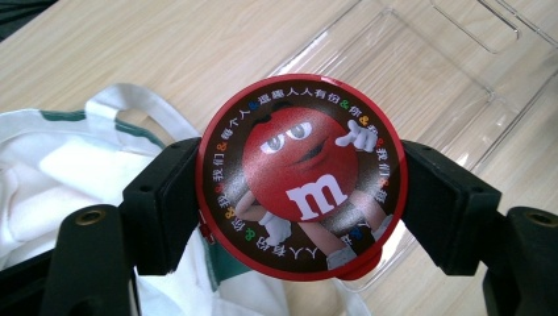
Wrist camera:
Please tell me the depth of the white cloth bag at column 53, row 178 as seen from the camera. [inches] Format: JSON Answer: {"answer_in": 9.6}
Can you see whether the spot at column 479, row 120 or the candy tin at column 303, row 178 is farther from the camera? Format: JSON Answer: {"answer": "spot at column 479, row 120"}
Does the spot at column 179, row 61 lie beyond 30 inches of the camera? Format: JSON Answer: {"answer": false}
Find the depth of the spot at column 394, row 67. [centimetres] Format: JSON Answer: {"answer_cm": 30.8}
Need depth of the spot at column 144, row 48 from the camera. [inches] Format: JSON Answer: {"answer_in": 12.3}
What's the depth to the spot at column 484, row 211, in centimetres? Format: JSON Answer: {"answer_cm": 7.0}
